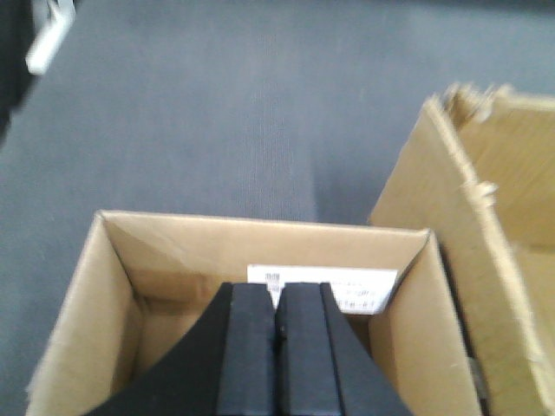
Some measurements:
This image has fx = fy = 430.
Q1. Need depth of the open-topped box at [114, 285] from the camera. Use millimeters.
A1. 271 mm.

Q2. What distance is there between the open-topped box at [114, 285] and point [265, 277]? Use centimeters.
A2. 9.7 cm.

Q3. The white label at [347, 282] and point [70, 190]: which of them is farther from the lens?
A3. Point [70, 190].

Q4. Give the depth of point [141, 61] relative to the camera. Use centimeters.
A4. 61.9 cm.

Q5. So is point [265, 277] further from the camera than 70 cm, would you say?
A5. No.

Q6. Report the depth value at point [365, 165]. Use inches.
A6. 20.3 in.

